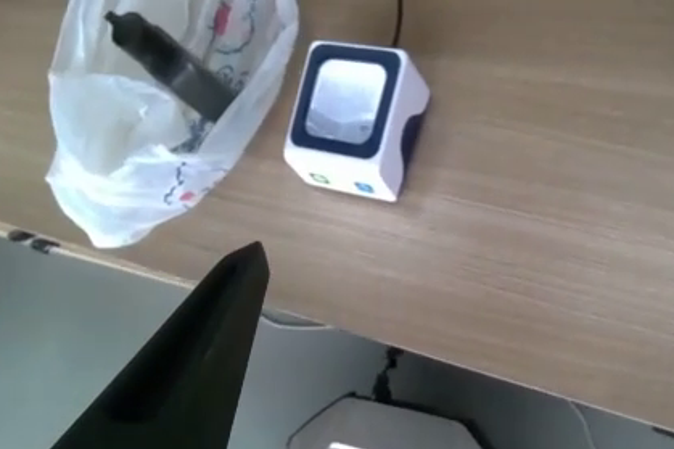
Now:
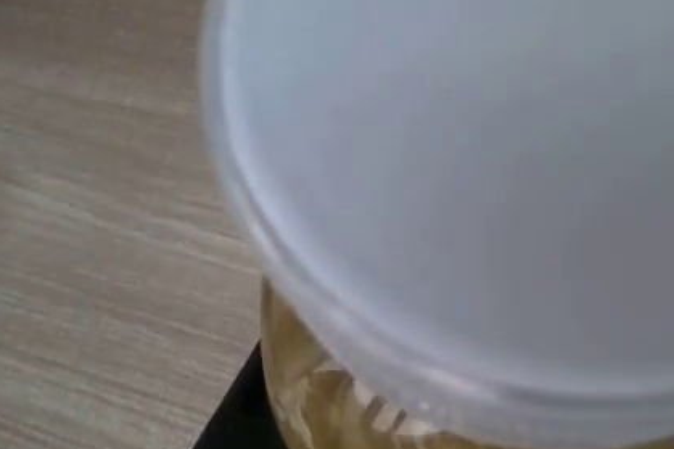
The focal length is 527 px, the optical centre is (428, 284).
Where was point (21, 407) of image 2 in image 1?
[519, 240]
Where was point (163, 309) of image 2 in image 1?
[585, 189]
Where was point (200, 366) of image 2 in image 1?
[610, 214]
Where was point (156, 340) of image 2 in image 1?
[584, 204]
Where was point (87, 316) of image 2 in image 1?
[544, 196]
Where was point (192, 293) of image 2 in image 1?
[599, 180]
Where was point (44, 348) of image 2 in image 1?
[524, 213]
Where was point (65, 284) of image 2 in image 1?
[528, 182]
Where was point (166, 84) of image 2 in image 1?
[561, 77]
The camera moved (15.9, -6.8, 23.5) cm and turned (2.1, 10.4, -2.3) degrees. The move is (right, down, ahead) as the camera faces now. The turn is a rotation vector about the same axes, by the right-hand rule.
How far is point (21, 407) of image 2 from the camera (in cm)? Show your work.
In image 1: (519, 240)
Lens distortion: small
With the camera's turn undone = (519, 240) rotated by (-2.1, -10.4, 2.3) degrees = (424, 262)
Disparity in x = 424 - 21 = 403 px
Pixels from centre = 424 - 428 = -4 px
Depth = (focal length · move right - pixels from centre · move ahead) / disparity = (527 · 15.9 - (-4) · 23.5) / 403 = (8379.3 - (-94)) / 403 = 8473.3 / 403 = 21.0 cm
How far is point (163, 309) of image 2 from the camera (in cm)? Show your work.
In image 1: (585, 189)
Lens distortion: small
With the camera's turn undone = (585, 189) rotated by (-2.1, -10.4, 2.3) degrees = (488, 216)
Disparity in x = 488 - 163 = 325 px
Pixels from centre = 488 - 428 = 60 px
Depth = (focal length · move right - pixels from centre · move ahead) / disparity = (527 · 15.9 - 60 · 23.5) / 325 = (8379.3 - 1410) / 325 = 6969.3 / 325 = 21.4 cm
